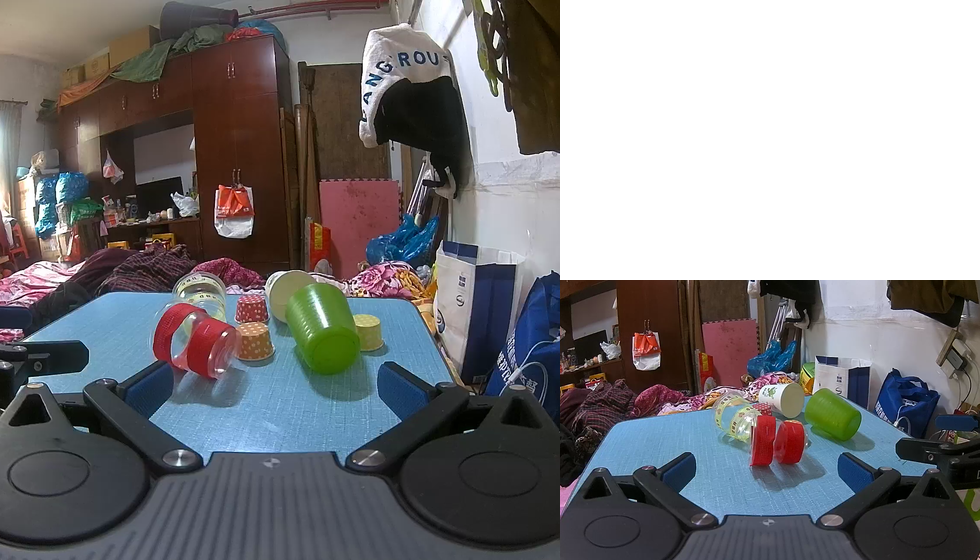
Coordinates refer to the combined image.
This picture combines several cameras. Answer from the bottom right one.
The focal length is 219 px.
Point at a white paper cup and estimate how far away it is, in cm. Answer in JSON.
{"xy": [784, 398], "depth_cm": 42.8}
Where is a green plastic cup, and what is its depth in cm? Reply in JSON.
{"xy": [832, 415], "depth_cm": 35.2}
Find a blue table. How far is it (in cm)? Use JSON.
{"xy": [654, 443], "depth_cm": 36.2}
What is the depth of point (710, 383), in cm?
270.4
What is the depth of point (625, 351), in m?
2.167
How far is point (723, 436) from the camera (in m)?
0.385
